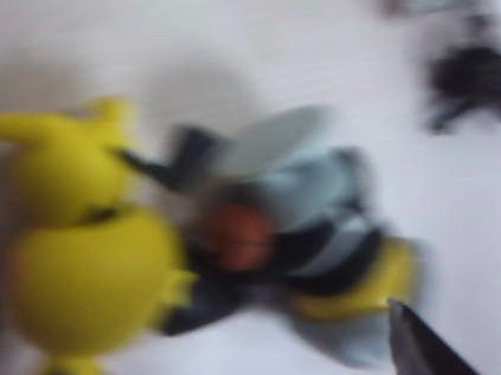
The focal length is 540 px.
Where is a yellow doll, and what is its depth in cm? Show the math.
Pixel: (94, 276)
Edges: (58, 115), (112, 350)
Apparent size = sqrt((112 - 58)**2 + (350 - 115)**2) = 241 px
Physical size ~ 4.3 cm
Distance from the camera = focal length * physical size / apparent size = 540 * 4.3 / 241 = 9.6 cm
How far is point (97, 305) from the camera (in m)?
0.093
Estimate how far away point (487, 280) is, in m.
0.208
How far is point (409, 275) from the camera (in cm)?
13.7
